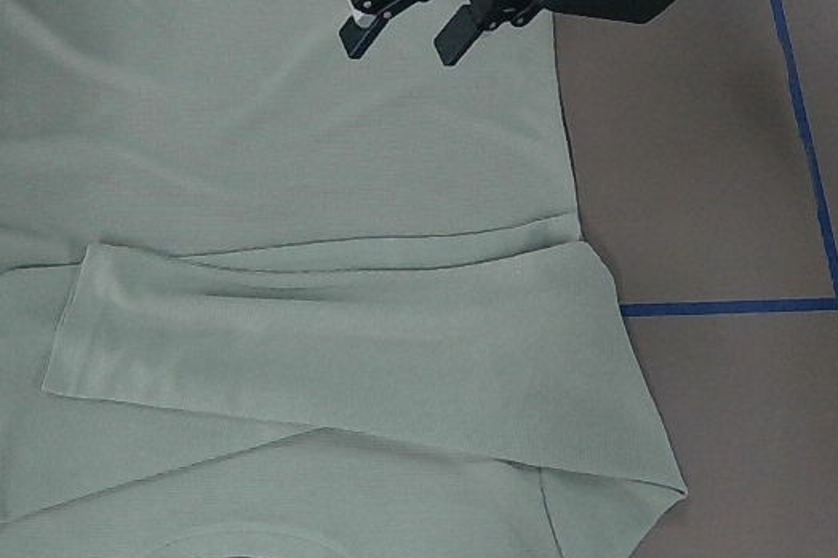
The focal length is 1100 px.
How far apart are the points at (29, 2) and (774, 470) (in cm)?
70.0
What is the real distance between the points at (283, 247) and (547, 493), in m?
0.266
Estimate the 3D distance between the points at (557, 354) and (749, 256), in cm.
18.1
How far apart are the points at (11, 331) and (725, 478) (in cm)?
53.0
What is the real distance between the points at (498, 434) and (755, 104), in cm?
36.4
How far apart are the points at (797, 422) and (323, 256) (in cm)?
37.3
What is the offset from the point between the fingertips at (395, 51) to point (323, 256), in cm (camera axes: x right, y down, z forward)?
-5.6, 13.9, 15.5
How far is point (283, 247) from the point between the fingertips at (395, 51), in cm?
22.5
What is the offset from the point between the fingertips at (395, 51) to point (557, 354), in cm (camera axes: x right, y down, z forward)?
11.9, 21.0, 13.1
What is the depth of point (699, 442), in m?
0.810
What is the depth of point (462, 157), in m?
0.885
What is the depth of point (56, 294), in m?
0.821
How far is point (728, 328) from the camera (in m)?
0.846
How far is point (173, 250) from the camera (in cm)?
84.9
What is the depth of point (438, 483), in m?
0.775
